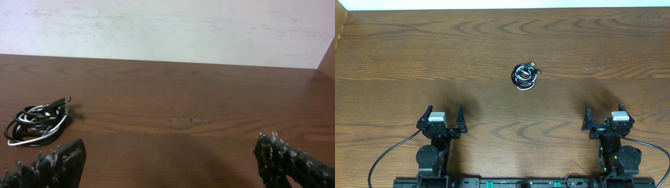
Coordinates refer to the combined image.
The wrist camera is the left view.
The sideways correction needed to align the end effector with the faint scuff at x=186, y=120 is 4.3cm to the right.
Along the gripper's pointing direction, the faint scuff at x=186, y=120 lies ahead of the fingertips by 23.2cm.
